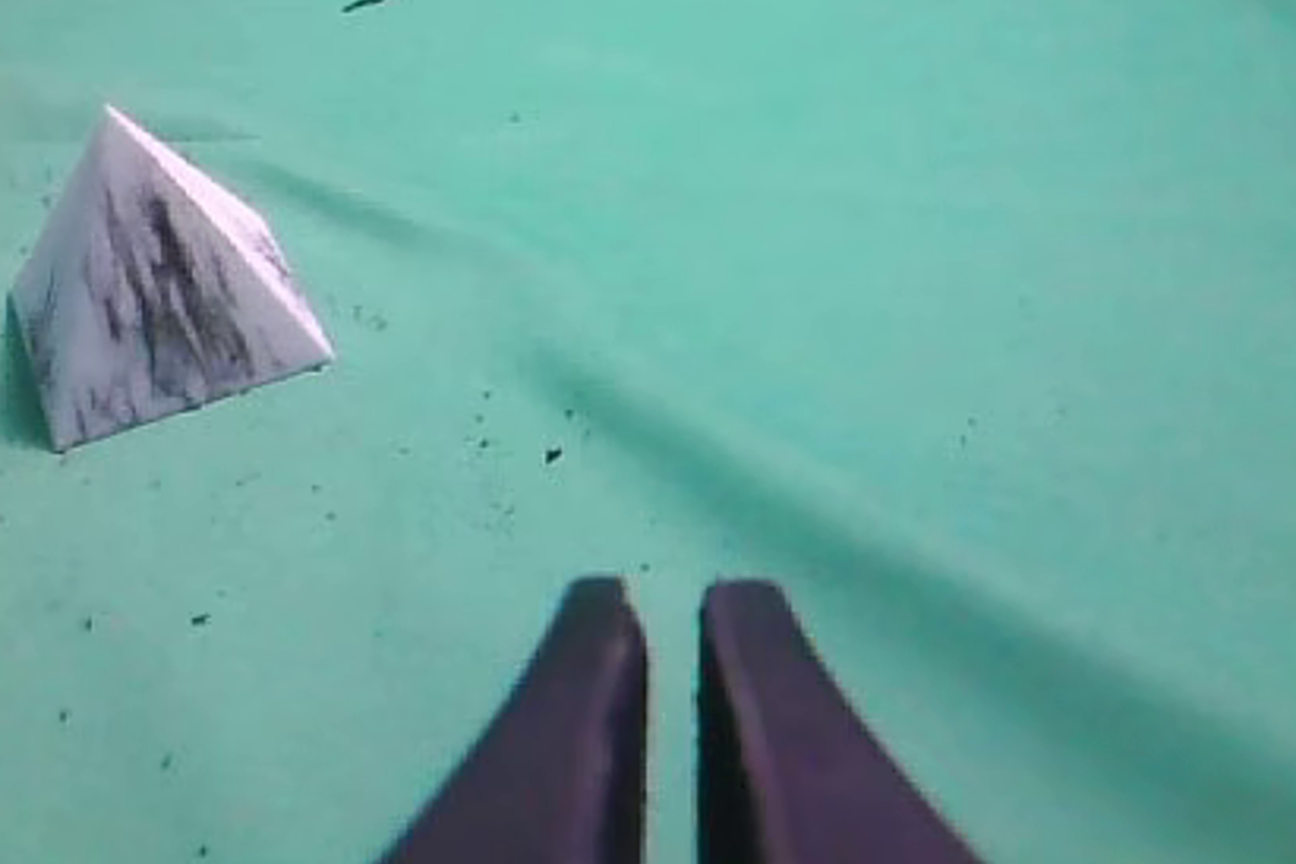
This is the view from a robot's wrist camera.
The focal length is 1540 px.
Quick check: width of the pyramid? 5.7 cm.
